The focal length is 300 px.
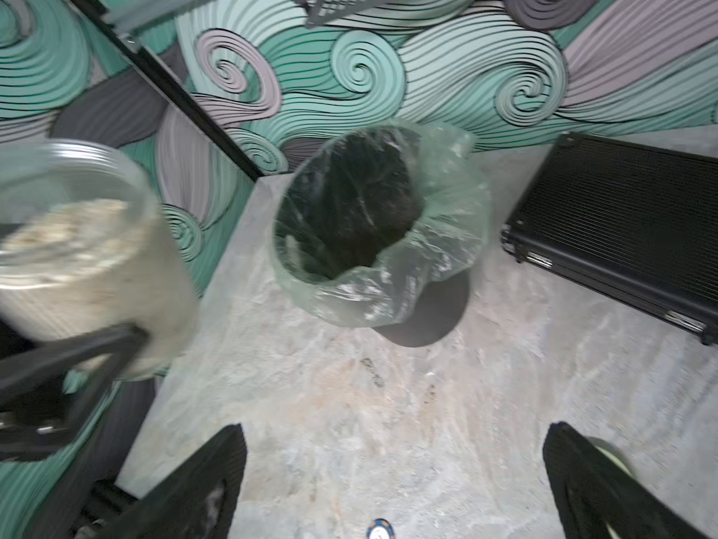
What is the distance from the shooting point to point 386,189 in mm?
451

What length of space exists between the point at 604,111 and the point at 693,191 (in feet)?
0.68

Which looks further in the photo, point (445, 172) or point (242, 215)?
point (242, 215)

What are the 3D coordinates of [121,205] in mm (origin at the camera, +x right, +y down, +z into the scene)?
(-112, -28, 158)

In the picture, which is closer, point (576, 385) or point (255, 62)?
point (576, 385)

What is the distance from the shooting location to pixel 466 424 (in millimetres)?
404

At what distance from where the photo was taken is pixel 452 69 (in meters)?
0.51

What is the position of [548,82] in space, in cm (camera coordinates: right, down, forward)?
(31.8, -29.0, 47.4)

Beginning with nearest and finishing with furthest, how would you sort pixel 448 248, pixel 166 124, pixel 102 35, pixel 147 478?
pixel 448 248, pixel 147 478, pixel 102 35, pixel 166 124

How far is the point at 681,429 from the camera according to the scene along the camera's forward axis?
0.31 m

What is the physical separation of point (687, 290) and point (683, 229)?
0.08 metres

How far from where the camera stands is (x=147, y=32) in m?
0.65

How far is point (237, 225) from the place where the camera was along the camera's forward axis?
32.40 inches

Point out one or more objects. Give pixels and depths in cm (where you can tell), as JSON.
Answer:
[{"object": "black ribbed case", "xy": [660, 233], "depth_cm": 34.7}, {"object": "crinkled clear plastic liner", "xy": [444, 233]}]

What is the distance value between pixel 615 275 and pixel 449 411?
0.888 ft

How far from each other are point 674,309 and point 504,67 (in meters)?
0.41

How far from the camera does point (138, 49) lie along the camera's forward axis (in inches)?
26.37

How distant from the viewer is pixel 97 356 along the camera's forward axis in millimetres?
177
